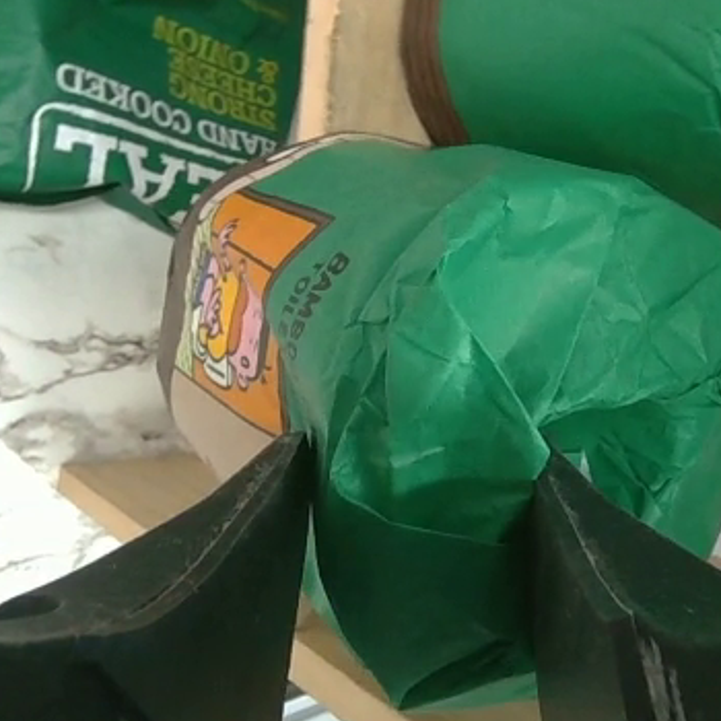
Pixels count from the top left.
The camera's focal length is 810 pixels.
Measured at the fingertips, my distance to the green packet near column 450, row 314 is 3.9 centimeters.
For the fingers to line up with the green pack near column 670, row 15, the hand should shift 5.8 centimeters right.
